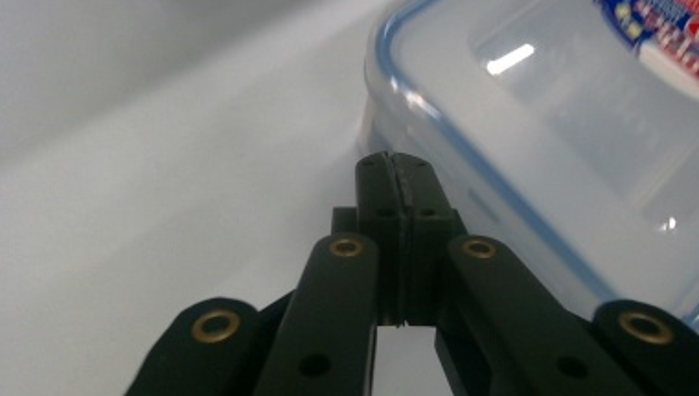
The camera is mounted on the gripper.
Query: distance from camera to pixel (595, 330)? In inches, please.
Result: 2.4
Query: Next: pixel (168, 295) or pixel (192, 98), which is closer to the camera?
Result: pixel (168, 295)
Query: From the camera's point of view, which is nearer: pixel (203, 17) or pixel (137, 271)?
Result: pixel (137, 271)
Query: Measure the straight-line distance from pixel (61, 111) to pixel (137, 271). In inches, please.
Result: 2.9
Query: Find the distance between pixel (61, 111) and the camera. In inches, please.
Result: 6.3
